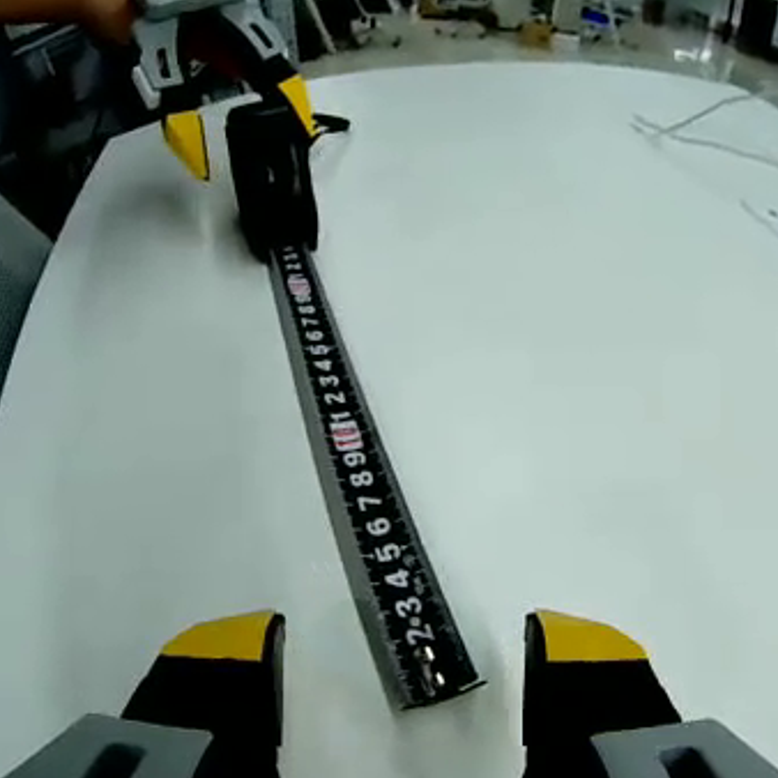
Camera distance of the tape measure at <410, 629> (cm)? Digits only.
13.7
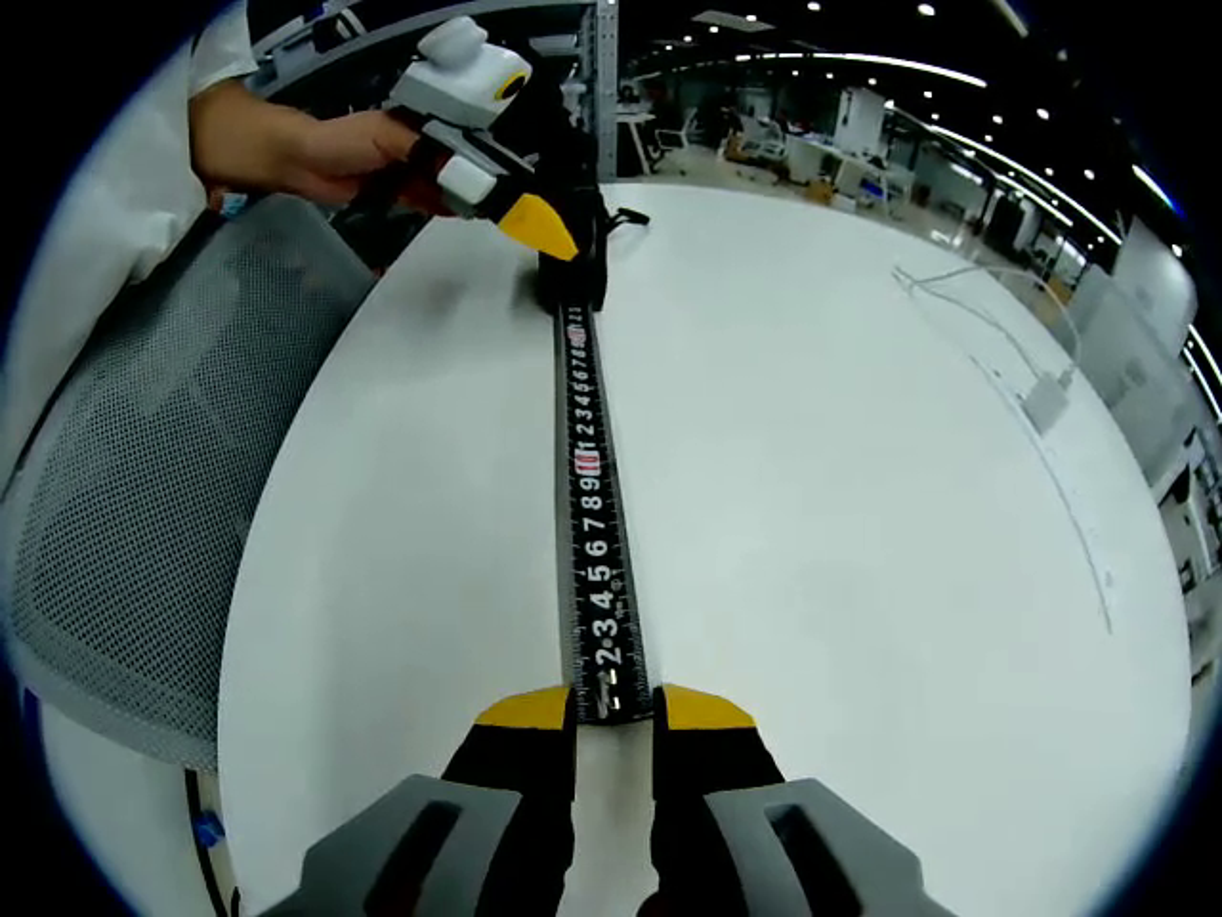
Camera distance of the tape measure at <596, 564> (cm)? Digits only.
14.6
